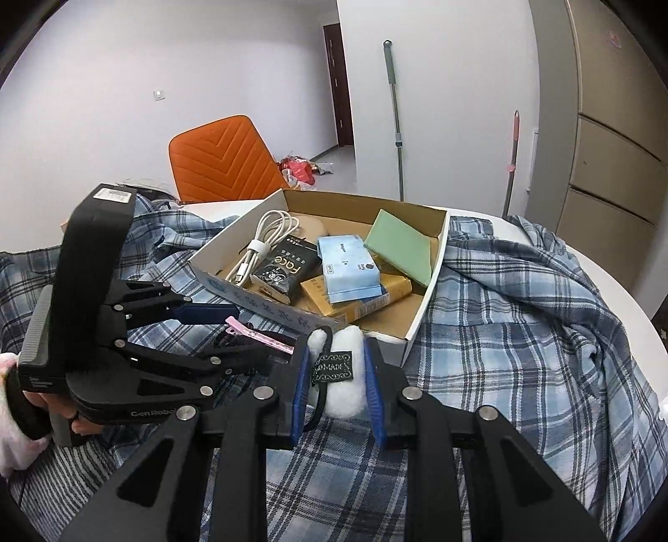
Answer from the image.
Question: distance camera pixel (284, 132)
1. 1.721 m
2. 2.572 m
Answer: 2

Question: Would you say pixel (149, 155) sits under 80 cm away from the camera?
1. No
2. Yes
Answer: 1

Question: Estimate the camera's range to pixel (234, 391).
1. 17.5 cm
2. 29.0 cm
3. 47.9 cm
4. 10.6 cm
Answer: 1

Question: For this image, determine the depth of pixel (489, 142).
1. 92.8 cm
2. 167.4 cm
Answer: 1

